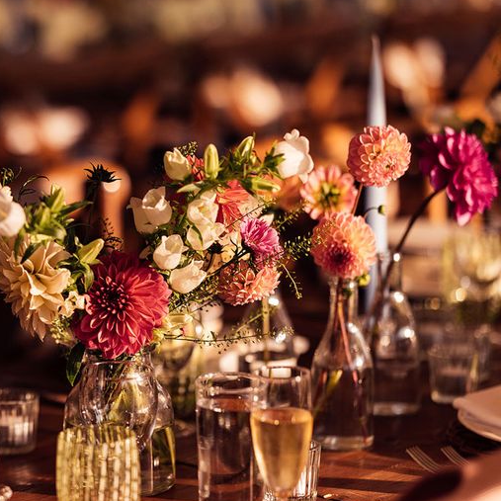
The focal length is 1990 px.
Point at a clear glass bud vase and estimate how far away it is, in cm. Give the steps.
Position in the image: (343, 375)
Endpoints: (341, 281), (343, 449)
Size in the image = sqrt((343 - 341)**2 + (449 - 281)**2) = 168 px
Actual size ~ 15.5 cm
Depth = focal length * actual size / size in the image = 1990 * 15.5 / 168 = 183.6 cm
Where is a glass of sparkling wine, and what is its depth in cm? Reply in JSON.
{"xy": [283, 433], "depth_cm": 149.6}
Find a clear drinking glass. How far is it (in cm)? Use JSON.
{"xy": [229, 456], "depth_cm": 158.7}
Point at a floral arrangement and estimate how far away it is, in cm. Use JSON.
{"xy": [115, 282], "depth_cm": 162.0}
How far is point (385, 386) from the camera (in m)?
1.994
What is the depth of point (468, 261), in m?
2.293
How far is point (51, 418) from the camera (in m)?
1.994
